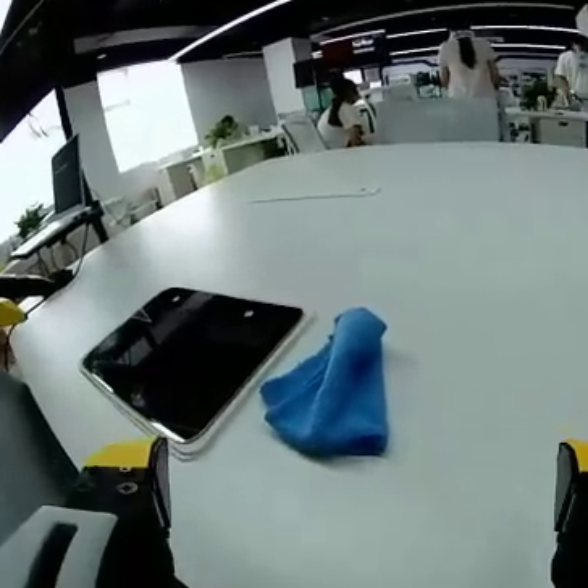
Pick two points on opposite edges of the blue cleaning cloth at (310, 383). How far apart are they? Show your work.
Physical size ≈ 7.9 cm
Opposite edges: (263, 384), (383, 382)
Size in pixels = √((383 − 263)² + (384 − 382)²) = 120 px
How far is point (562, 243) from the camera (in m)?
0.333
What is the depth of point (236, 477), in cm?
16.9
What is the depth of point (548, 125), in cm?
208.2
